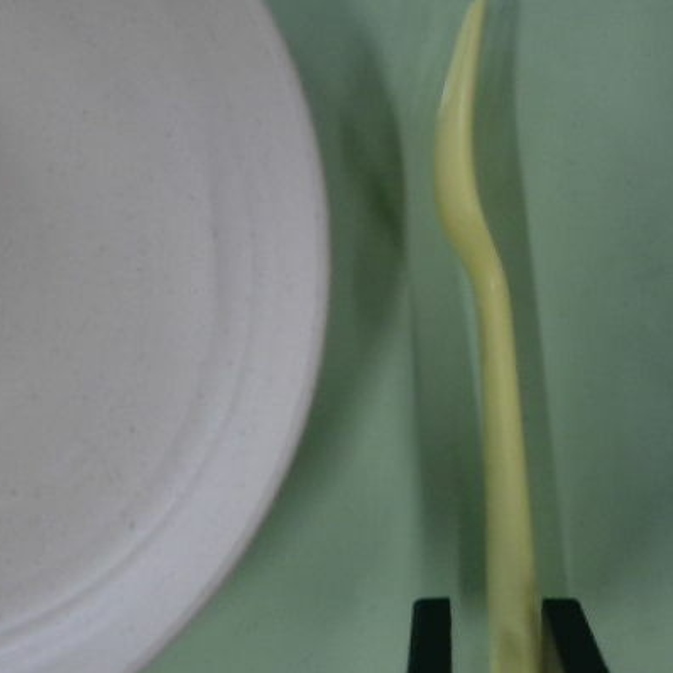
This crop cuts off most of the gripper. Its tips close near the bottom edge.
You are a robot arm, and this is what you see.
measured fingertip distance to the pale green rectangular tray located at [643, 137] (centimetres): 11.5
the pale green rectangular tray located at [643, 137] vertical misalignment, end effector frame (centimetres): up: 10.7
